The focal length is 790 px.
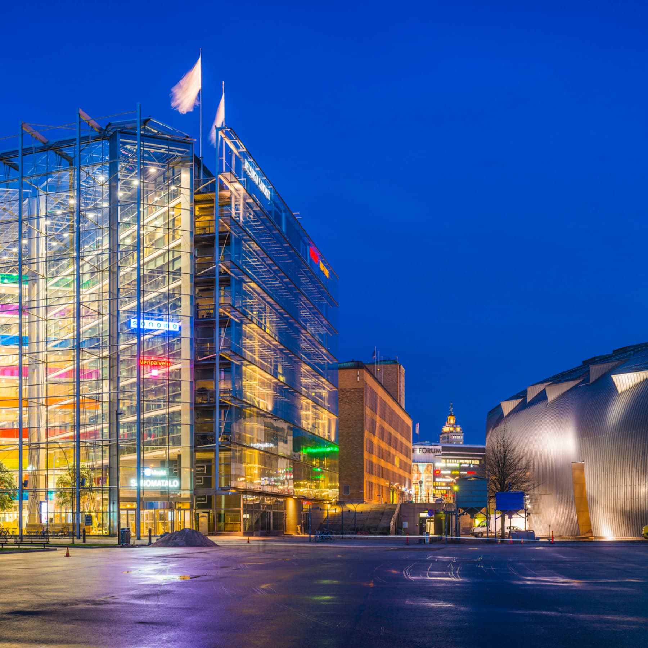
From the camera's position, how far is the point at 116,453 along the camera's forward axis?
61688 millimetres

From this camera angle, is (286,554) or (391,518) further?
(391,518)

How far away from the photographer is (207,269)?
221 feet

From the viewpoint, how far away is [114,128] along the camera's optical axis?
67062 mm

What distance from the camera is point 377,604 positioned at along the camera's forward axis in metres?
16.5

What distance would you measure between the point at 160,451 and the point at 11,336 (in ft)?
57.8

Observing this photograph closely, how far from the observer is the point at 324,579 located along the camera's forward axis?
75.5 ft

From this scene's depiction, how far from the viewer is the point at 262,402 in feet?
240

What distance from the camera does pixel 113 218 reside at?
217 ft

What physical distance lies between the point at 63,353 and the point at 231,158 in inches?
867

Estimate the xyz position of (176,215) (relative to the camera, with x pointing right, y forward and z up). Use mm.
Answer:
(-12579, 67438, 9253)

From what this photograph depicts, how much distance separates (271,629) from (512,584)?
1093cm

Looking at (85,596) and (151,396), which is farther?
(151,396)

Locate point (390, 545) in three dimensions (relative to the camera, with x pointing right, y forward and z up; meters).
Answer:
(4.20, 49.53, -13.94)

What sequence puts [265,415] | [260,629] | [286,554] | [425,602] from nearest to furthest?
[260,629]
[425,602]
[286,554]
[265,415]

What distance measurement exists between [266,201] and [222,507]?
98.0 ft

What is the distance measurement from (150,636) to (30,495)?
56.1 metres

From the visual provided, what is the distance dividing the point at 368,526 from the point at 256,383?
62.3 feet

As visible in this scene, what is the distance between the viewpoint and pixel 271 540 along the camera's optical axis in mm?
57688

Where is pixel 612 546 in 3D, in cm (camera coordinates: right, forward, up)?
(1922, 5259, -1483)

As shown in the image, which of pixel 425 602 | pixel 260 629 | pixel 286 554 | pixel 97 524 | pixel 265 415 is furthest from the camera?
pixel 265 415

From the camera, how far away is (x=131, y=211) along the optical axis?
216 feet

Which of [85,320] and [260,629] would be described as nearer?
[260,629]
